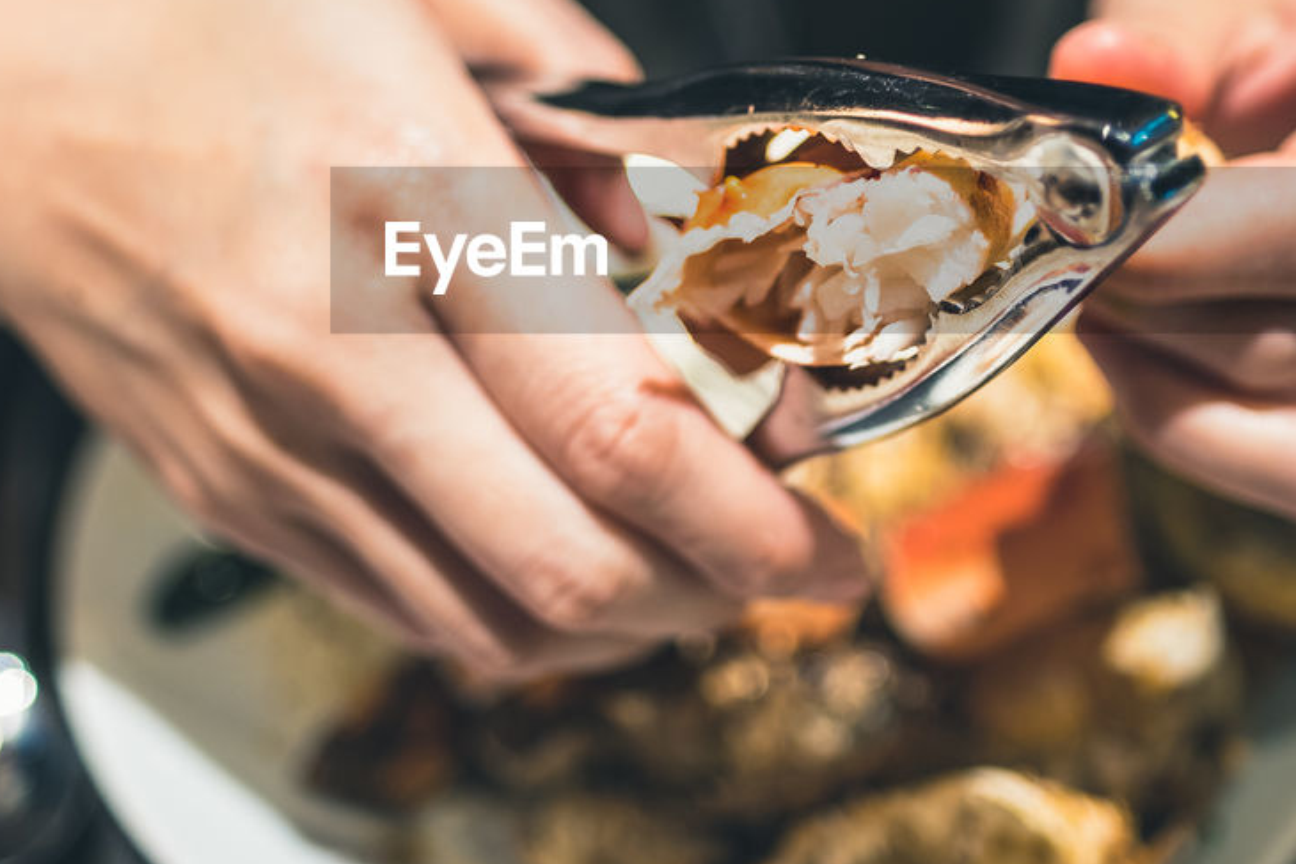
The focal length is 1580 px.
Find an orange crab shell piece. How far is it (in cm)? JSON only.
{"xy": [1012, 552], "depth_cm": 31.0}
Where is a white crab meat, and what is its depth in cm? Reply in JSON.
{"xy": [835, 256], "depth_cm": 20.7}
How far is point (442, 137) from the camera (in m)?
0.237
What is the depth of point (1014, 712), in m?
0.309
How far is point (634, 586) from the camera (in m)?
0.250
